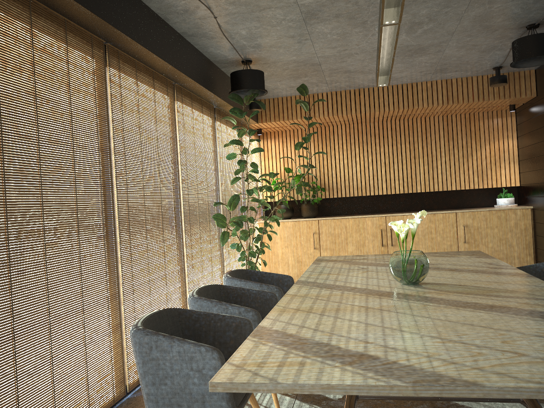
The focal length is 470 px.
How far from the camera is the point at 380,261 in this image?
4.86 meters

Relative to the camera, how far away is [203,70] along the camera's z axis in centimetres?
580

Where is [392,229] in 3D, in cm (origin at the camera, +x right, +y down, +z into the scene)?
(221, 47, 860)

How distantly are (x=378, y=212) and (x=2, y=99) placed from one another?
300 inches

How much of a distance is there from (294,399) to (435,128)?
6.70 m

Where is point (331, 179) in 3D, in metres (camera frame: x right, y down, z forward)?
(1.18, -0.49, 9.41)

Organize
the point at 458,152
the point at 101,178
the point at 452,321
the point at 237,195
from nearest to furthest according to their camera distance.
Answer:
the point at 452,321, the point at 101,178, the point at 237,195, the point at 458,152

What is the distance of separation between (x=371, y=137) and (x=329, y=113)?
4.55 feet

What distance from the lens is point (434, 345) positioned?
2064 mm

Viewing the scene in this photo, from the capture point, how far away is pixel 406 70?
717cm

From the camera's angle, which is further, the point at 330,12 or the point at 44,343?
the point at 330,12

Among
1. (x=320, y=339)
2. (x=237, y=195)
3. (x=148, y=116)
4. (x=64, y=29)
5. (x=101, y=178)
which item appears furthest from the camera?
(x=237, y=195)

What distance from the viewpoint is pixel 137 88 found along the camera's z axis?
458cm

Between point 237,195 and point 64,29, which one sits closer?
point 64,29

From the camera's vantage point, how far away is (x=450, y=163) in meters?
9.15

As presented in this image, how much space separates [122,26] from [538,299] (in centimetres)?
363

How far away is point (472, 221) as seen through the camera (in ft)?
27.3

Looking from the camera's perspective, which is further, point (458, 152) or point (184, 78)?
point (458, 152)

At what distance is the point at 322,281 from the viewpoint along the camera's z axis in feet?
12.8

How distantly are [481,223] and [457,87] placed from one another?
240 cm

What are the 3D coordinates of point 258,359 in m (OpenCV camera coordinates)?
(-0.06, 0.67, 2.02)

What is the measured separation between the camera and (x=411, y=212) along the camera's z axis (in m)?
8.94

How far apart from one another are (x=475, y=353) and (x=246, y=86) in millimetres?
4743
